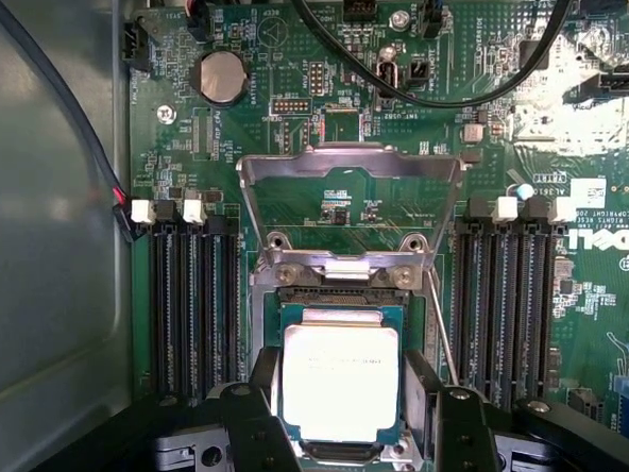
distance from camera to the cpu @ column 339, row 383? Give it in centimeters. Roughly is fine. 14 cm from the camera.
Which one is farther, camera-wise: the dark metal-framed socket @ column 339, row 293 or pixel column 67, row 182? The farther one is the dark metal-framed socket @ column 339, row 293.
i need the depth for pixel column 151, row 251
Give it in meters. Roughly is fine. Looks like 0.17 m.
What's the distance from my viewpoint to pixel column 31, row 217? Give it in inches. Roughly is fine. About 5 in.
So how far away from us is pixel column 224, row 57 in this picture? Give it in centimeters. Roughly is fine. Close to 17 cm.
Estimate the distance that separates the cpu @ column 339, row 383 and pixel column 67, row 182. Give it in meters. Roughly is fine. My estimate is 0.11 m.
